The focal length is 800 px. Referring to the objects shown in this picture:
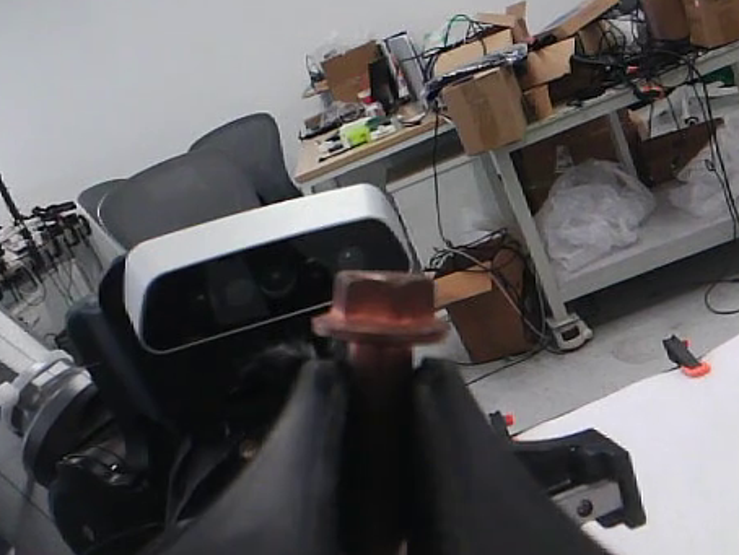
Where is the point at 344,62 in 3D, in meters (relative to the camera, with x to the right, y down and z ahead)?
(-0.111, -0.943, 3.427)

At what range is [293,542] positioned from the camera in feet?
0.260

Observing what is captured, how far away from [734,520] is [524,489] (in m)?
0.463

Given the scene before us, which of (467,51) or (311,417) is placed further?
(467,51)

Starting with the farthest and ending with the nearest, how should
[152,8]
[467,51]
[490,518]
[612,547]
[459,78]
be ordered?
[152,8] → [467,51] → [459,78] → [612,547] → [490,518]

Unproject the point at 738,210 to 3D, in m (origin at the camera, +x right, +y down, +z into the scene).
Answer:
(1.100, -0.200, 2.361)

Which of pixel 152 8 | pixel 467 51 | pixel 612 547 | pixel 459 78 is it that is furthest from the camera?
pixel 152 8

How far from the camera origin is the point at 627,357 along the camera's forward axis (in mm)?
2183

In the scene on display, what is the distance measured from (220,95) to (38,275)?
1.124m

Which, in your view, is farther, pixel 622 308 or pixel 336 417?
pixel 622 308

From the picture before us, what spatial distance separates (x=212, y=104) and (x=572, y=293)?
6.445 feet

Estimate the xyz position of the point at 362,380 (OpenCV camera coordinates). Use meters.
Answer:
(-0.001, 0.014, 0.110)

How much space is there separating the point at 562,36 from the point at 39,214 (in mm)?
2479

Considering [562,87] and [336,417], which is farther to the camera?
[562,87]

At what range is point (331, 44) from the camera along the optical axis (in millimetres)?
3530

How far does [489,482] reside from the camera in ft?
0.299

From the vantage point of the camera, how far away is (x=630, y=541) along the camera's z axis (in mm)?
510

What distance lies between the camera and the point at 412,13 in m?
3.504

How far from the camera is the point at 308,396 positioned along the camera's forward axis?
0.103 meters

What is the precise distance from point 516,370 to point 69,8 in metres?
2.512

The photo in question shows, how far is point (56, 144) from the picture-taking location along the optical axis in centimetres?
360.0

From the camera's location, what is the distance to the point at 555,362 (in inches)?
91.20

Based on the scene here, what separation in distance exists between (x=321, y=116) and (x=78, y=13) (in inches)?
45.27
